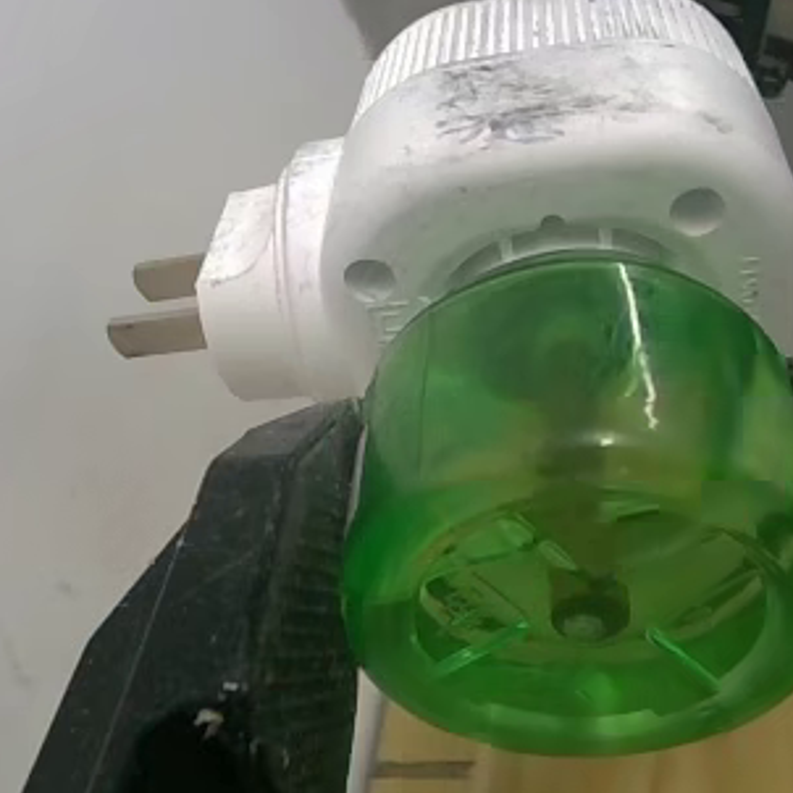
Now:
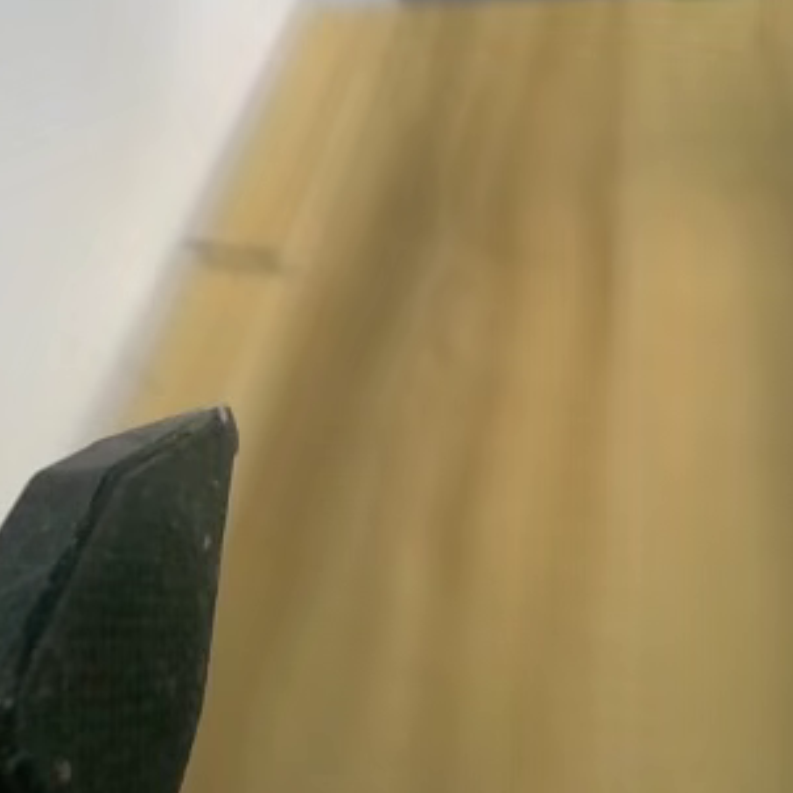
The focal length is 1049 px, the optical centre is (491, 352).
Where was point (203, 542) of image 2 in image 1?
on the gripper
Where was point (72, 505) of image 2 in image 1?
on the gripper
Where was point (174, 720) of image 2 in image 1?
on the gripper
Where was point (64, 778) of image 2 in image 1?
on the gripper
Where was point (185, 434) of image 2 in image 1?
on the gripper
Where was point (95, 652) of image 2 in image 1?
on the gripper
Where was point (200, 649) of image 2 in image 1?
on the gripper
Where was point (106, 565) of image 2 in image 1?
on the gripper
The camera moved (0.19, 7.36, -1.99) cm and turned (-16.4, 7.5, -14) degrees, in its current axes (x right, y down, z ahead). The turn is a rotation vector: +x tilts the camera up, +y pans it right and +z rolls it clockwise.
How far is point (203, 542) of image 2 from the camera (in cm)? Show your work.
In image 1: it moves with the camera, so can't triangulate
Depth by eye ≈ 9.2 cm
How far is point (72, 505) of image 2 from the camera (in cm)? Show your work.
In image 1: it moves with the camera, so can't triangulate
Depth by eye ≈ 7.6 cm
